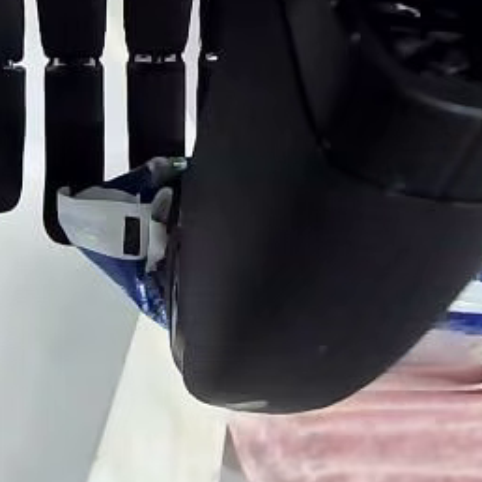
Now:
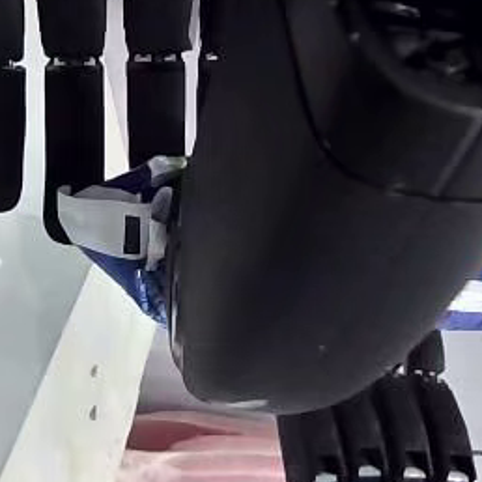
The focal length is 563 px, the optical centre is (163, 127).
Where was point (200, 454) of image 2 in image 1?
hidden
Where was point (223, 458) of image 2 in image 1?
hidden
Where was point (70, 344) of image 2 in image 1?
hidden
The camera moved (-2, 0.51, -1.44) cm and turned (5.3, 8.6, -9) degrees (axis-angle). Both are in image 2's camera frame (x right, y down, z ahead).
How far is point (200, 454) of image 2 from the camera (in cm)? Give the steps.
Match in image 1: hidden, so can't triangulate
Estimated depth: about 59.1 cm
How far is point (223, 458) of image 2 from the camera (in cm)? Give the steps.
Match in image 1: hidden, so can't triangulate
Estimated depth: about 60.2 cm
